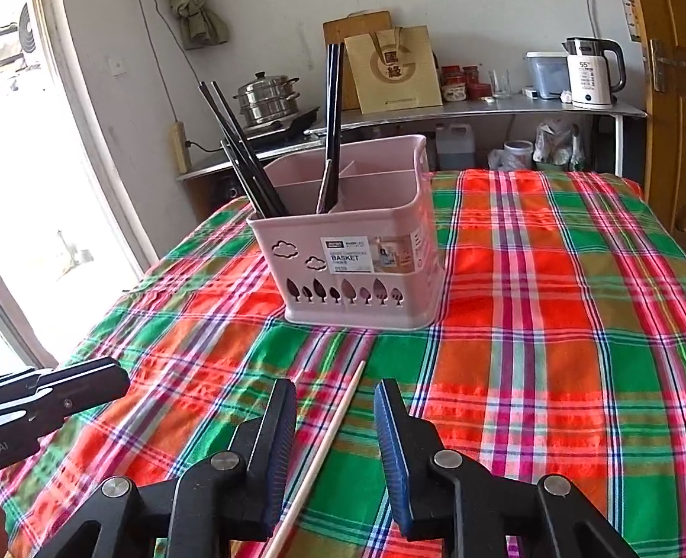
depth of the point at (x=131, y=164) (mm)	1235
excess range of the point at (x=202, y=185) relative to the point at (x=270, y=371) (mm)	1293
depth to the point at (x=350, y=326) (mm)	323
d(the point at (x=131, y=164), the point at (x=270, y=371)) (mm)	1339
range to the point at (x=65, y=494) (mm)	208
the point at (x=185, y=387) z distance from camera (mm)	303
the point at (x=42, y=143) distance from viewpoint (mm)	1743
